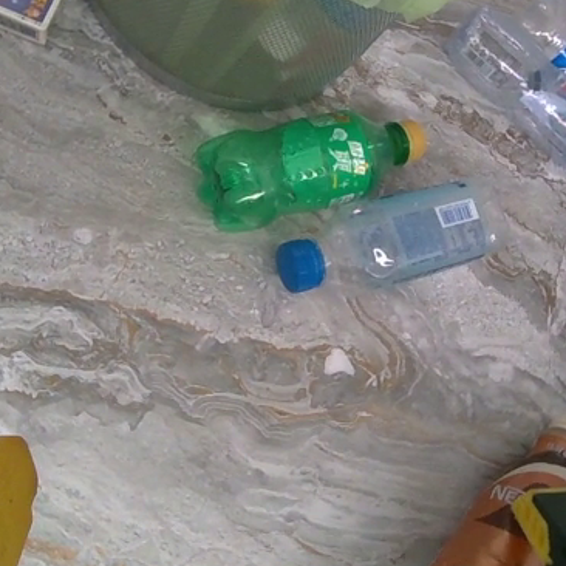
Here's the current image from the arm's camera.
Which way would a fan aimed from the blue-capped bottle at 388,240 at the blue cap at 299,259 push the air, right or left as seen by the camera?
Left.
If the blue cap at 299,259 were spun around to face directly away from the blue-capped bottle at 388,240, which side of the picture would it be facing, left or right?
Left.
